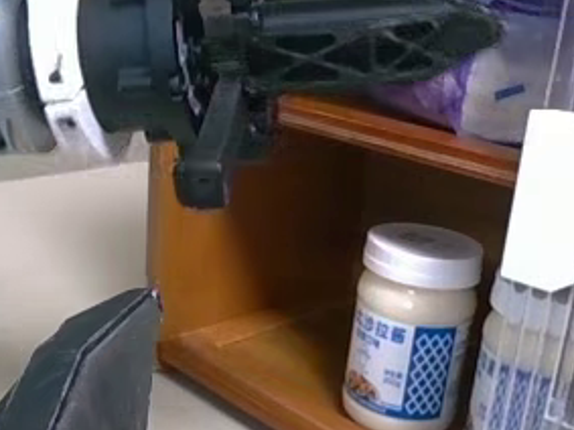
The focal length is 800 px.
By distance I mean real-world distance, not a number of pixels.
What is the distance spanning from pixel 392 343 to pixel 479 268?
0.163 ft

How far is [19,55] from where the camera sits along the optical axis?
232 millimetres

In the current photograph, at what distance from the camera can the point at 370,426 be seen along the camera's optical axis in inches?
14.09

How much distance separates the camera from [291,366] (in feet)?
1.40

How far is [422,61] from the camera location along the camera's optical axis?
0.770 feet

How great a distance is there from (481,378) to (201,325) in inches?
7.26

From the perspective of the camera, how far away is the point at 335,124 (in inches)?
12.61

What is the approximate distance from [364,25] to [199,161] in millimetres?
66

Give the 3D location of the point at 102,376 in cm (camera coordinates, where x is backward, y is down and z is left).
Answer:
(-8.5, 1.7, 2.0)

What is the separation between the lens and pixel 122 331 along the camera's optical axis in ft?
0.30

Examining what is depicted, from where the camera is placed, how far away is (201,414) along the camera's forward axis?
410 mm

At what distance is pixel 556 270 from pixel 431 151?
0.208 feet

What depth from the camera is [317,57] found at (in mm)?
232

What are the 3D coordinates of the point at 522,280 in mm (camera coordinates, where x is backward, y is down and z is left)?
(-261, 21, -77)

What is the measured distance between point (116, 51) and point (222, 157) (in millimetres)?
52

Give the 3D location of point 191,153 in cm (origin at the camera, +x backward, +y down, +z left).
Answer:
(-20.0, -1.6, 2.3)

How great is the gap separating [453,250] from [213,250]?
14.2cm

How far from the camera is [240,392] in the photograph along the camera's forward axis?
1.282 ft
